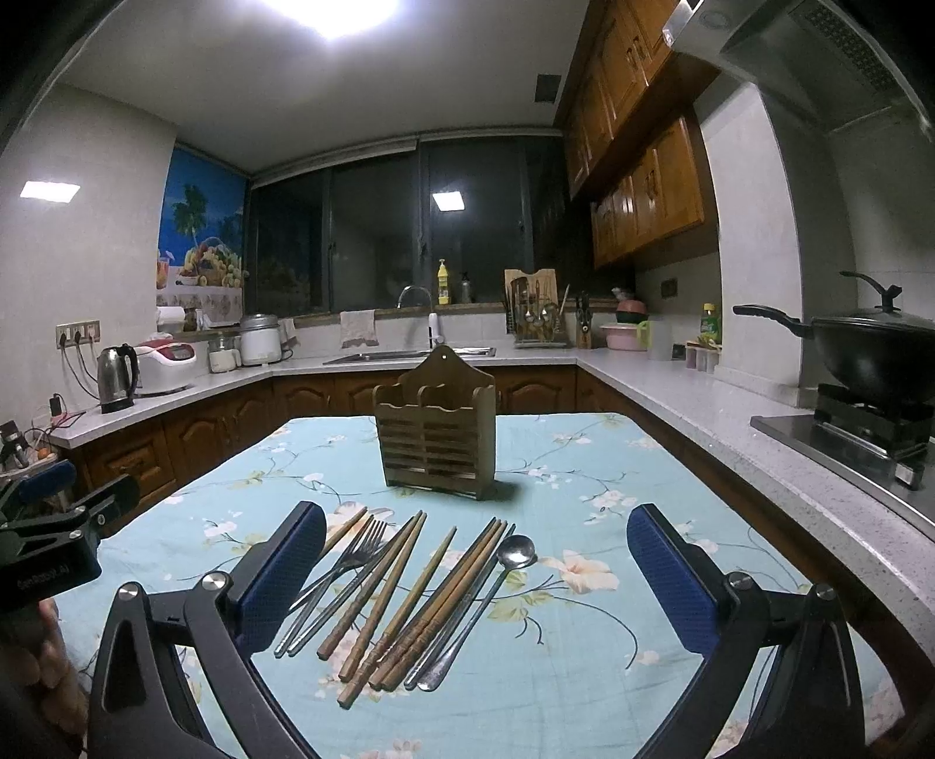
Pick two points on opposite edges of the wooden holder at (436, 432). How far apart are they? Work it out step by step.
Real size ~ 19.5 cm
Edges: (434, 345), (434, 490)
Size in pixels = 490 - 345 = 145 px
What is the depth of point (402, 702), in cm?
16.1
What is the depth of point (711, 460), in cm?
44.6
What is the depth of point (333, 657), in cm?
19.2
